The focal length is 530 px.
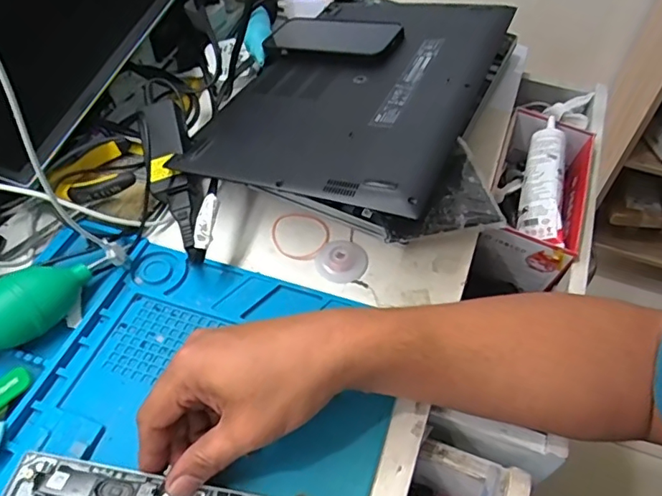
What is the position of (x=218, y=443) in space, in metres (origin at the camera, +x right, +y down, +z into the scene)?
(-0.067, 0.116, 0.319)

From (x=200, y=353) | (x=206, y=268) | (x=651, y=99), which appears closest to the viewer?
(x=200, y=353)

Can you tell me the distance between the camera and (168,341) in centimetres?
42.1

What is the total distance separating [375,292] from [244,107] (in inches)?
9.00

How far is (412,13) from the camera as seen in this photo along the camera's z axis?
2.002ft

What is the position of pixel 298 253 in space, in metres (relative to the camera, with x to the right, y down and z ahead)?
(-0.029, 0.005, 0.477)

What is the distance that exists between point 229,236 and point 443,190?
19.8cm

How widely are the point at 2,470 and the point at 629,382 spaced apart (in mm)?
411

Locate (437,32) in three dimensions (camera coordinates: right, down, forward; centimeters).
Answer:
(11.5, -23.4, 57.2)

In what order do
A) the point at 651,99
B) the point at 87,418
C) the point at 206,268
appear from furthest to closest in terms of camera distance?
1. the point at 651,99
2. the point at 206,268
3. the point at 87,418

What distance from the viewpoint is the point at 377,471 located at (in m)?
0.36

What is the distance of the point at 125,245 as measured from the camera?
1.563ft

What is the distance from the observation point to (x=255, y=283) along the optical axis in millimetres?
451

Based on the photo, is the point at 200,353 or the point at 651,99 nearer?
the point at 200,353

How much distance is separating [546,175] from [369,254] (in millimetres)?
205

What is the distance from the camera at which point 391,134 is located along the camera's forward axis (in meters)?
0.46

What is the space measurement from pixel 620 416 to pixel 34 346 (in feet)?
1.38

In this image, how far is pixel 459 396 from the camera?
1.122ft

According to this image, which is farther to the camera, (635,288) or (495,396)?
(635,288)

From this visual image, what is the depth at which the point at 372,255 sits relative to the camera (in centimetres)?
47.5

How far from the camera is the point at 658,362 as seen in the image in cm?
32.7

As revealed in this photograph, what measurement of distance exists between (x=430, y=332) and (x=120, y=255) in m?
0.26

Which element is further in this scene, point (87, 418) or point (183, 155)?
point (183, 155)
